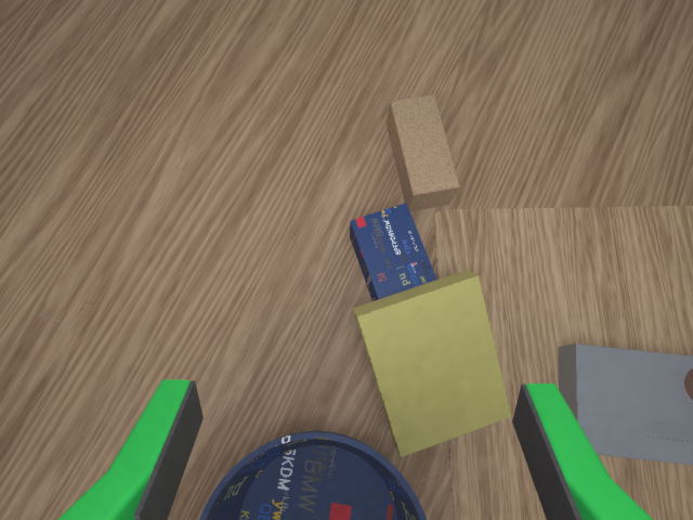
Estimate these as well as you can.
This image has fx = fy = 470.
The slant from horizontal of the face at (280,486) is 0°.
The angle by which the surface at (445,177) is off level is 0°.
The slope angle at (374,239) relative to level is 0°.
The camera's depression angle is 75°.
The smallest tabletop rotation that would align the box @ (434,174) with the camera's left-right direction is 79°.
